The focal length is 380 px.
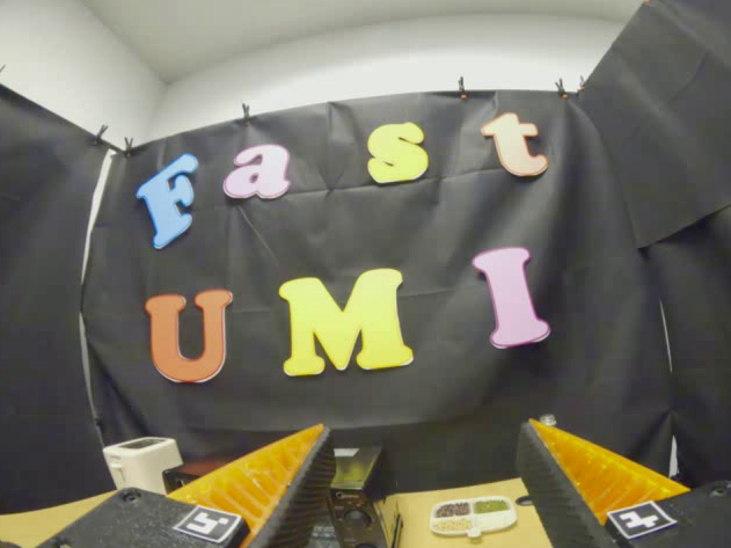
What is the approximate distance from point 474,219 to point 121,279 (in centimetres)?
119.1

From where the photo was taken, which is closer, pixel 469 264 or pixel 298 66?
pixel 469 264

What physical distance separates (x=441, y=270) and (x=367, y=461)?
632 millimetres

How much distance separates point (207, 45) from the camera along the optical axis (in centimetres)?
174.7

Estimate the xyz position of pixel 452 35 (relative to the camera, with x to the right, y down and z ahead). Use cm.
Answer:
(37.9, -138.1, 148.8)

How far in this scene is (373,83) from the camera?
139.2 centimetres

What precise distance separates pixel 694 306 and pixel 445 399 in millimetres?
734

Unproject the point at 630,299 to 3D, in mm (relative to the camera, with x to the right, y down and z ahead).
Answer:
(760, 81, 880)

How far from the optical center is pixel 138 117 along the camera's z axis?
5.628 feet

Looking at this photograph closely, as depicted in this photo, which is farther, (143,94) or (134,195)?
(143,94)

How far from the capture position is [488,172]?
1.10 m

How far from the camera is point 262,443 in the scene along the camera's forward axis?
0.92 m

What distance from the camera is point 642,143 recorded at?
2.592ft

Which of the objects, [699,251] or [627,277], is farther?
[627,277]

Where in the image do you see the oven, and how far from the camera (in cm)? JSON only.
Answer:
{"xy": [355, 518], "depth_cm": 42.4}

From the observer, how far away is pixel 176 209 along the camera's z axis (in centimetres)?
116.0

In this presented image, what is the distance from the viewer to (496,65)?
1352mm

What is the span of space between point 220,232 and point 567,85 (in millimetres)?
1517
